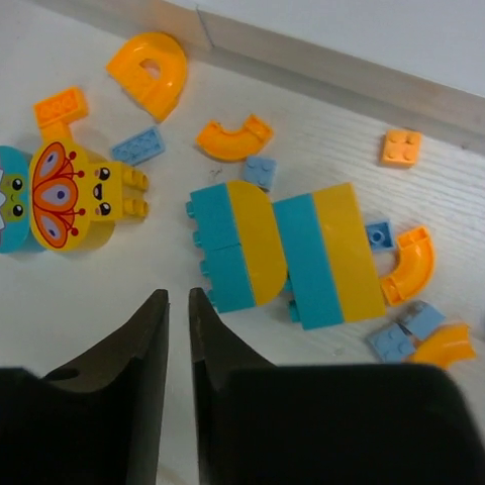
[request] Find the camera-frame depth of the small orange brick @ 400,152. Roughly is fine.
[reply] 198 millimeters
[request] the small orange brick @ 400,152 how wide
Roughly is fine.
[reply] 16 millimeters
